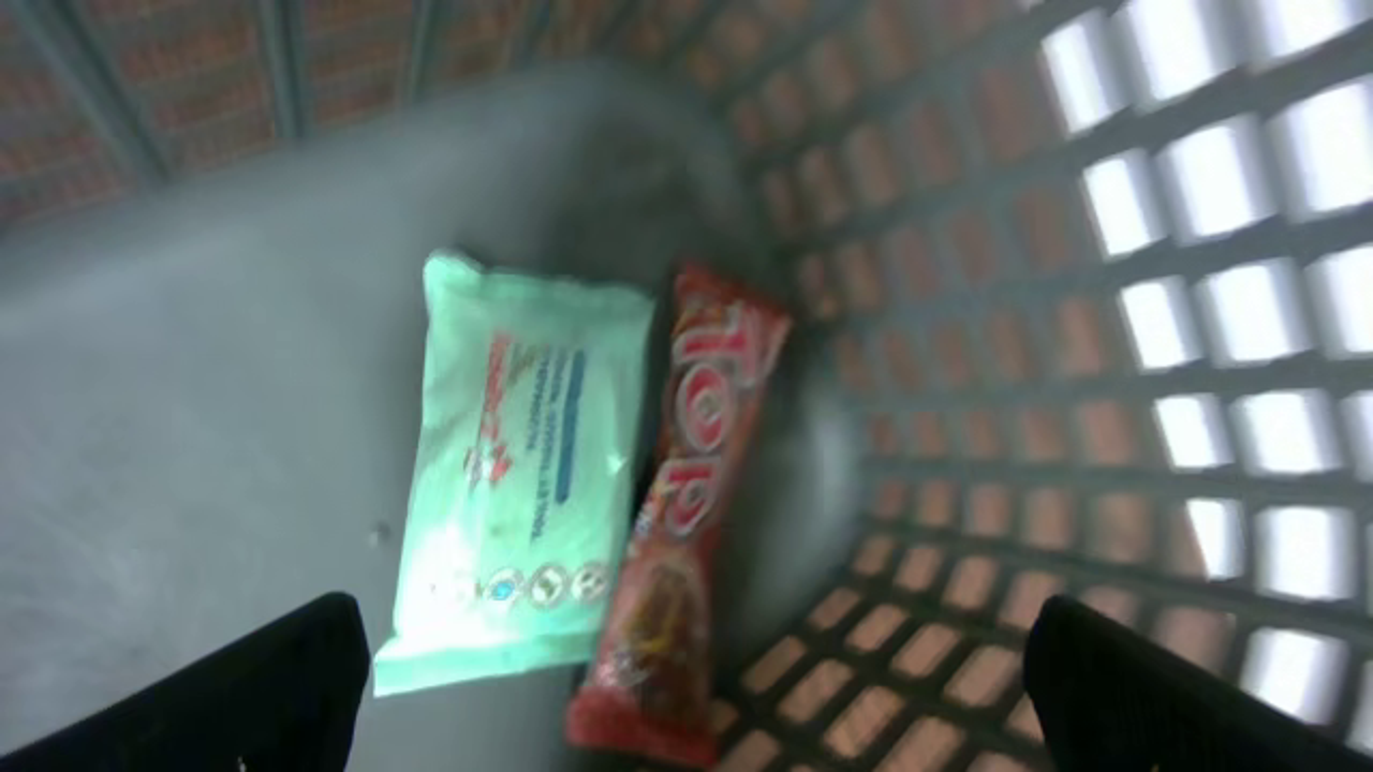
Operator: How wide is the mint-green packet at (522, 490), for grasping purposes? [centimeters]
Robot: Approximately 7 centimeters.
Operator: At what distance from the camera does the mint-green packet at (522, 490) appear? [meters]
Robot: Approximately 0.22 meters.
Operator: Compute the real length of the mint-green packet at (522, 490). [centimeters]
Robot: Approximately 13 centimeters.
